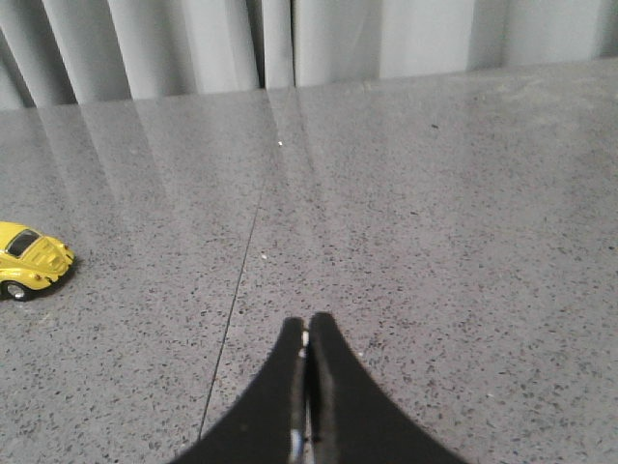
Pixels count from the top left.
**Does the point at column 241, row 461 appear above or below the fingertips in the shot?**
below

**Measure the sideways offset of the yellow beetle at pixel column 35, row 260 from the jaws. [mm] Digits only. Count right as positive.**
-182

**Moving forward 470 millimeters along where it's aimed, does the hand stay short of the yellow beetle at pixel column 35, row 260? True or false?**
false

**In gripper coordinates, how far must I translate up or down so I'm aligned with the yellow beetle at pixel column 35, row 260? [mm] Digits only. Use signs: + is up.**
-64

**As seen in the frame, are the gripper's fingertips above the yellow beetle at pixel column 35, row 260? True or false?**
false

